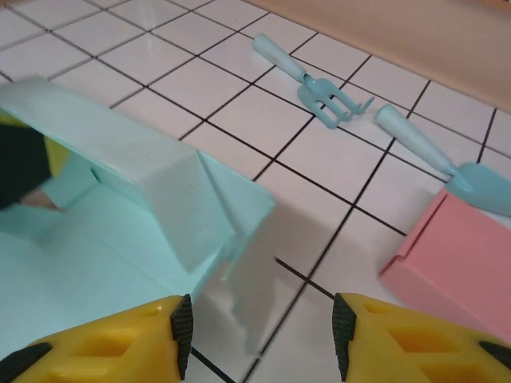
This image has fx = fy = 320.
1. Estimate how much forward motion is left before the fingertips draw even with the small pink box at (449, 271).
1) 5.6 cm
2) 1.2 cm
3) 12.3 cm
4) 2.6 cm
3
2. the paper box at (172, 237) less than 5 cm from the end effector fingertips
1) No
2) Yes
1
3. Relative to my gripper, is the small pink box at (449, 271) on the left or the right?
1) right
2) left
1
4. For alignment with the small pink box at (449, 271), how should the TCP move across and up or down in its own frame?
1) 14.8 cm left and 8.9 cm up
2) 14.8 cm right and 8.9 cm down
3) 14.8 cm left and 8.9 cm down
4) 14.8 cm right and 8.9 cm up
2
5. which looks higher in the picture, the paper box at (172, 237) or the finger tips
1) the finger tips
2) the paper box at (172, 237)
2
